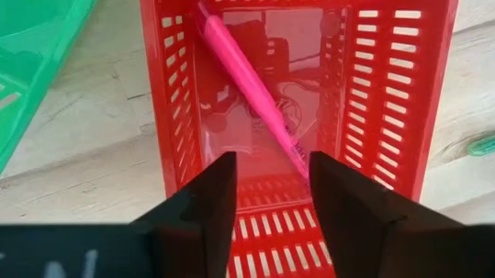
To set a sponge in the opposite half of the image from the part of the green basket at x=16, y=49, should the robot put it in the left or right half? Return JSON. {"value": "right"}
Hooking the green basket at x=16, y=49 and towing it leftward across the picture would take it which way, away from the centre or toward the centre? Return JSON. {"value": "away from the centre"}
